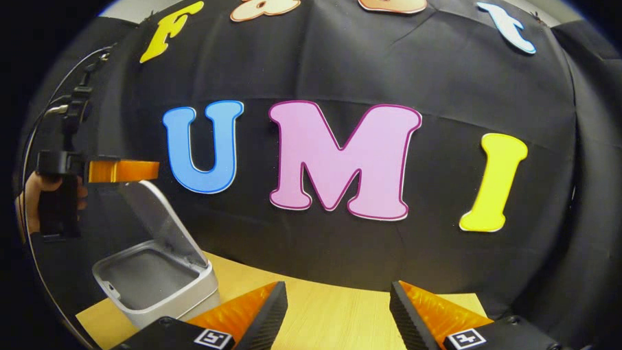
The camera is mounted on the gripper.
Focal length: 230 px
From where this photo was taken, how far away is pixel <369, 212>? Reply in plain English.
The range from the camera to pixel <369, 212> is 53.5 centimeters.

From where this photo was taken, how far away is pixel <171, 197>? Reply in plain English.
The range from the camera to pixel <171, 197> is 71.7 centimeters.

From where this photo was taken, how far away is pixel <284, 274>? Reply in plain English.
The range from the camera to pixel <284, 274> is 68.0 centimeters.

From where this photo was taken, how far away is pixel <460, 100>? Reply in plain English.
The range from the camera to pixel <460, 100> is 41.9 centimeters.

From where this photo was taken, how far away is pixel <235, 54>? Reply in plain English.
The range from the camera to pixel <235, 54> is 54.1 centimeters.

From where this photo was taken, how far away is pixel <422, 272>? Reply in plain English.
The range from the camera to pixel <422, 272> is 54.0 centimeters.

I need to know: is pixel <358, 160> over 100 centimeters from the camera?
no

